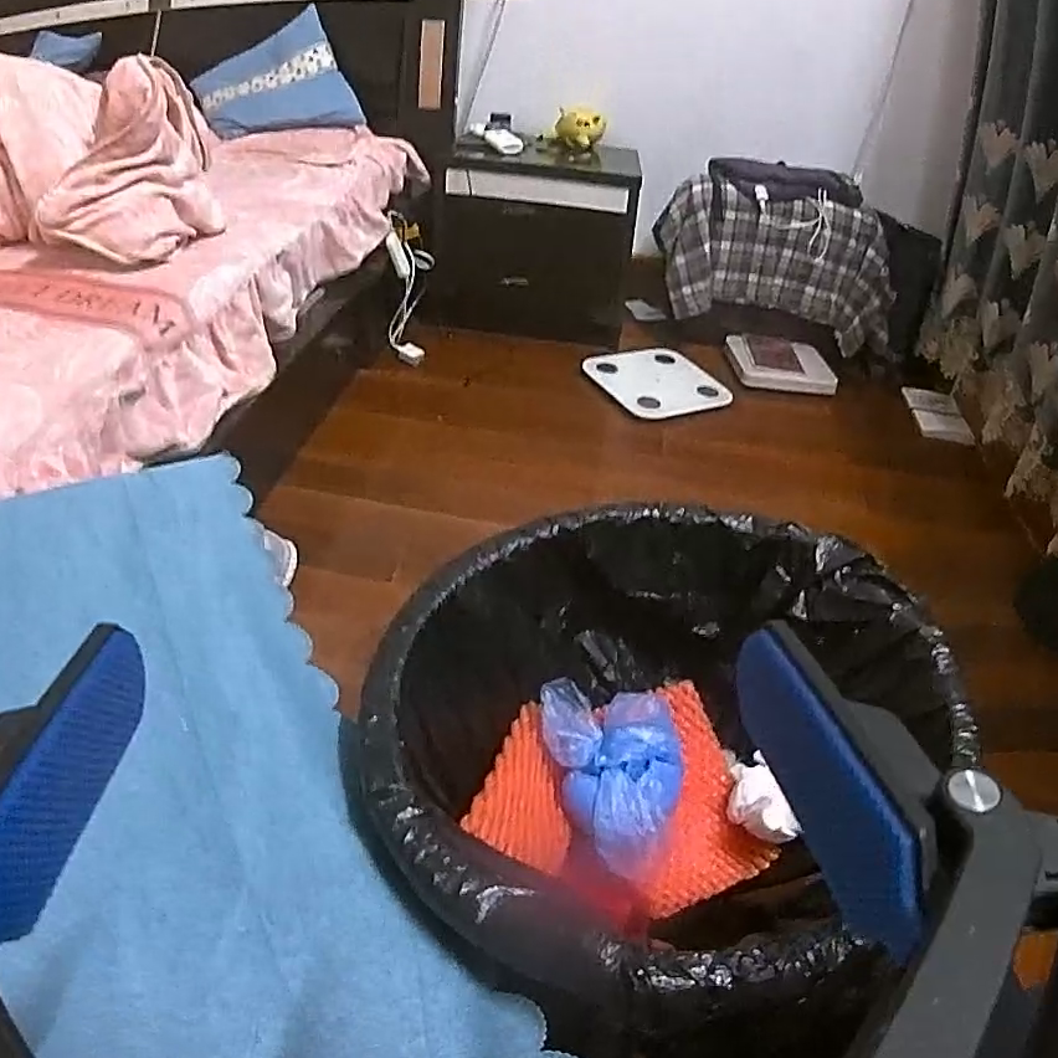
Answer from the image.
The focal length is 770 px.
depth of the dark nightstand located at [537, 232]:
185.4 cm
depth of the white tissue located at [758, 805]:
38.3 cm
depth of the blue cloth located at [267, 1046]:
22.4 cm
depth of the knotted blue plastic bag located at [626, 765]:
39.9 cm
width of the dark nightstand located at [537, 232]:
49.2 cm
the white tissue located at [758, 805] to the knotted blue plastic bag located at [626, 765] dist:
8.7 cm
